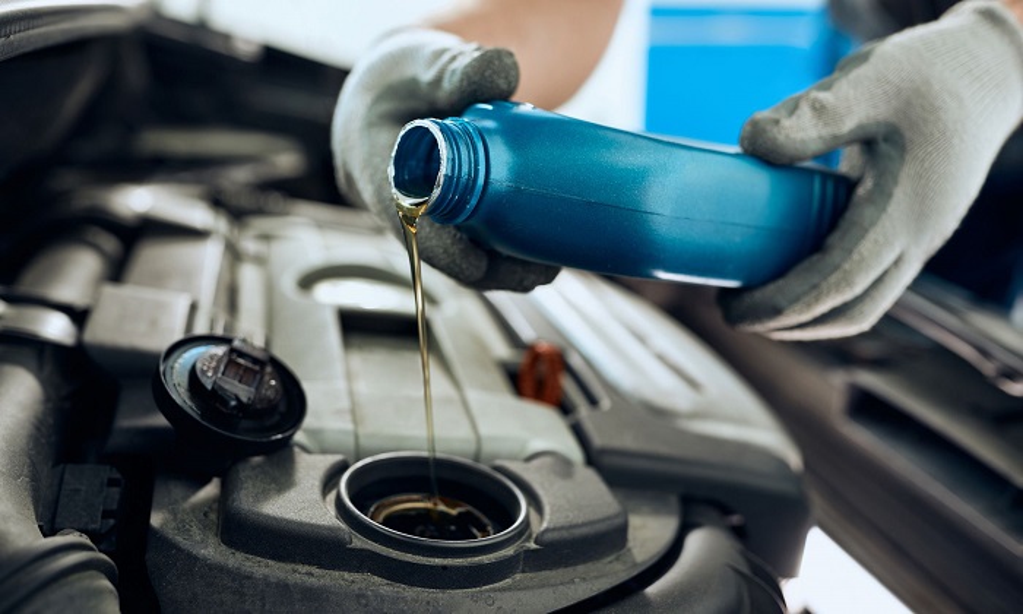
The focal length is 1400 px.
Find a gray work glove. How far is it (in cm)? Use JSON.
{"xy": [412, 97], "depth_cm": 68.9}
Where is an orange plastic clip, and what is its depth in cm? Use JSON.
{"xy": [541, 373], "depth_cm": 78.3}
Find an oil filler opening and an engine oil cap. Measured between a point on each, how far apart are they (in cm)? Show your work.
Oil filler opening: at (428, 515), depth ≈ 64.2 cm
Engine oil cap: at (228, 395), depth ≈ 62.1 cm
Difference across the image ≈ 10.4 cm
Depth difference = 64.2 − 62.1 = 2.1 cm
Total distance = √(difference across the image² + depth difference²) = √(10.4² + 2.1²) = 10.6 cm
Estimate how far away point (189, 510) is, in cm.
60.1
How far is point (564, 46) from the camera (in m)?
0.89
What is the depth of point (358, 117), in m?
0.72
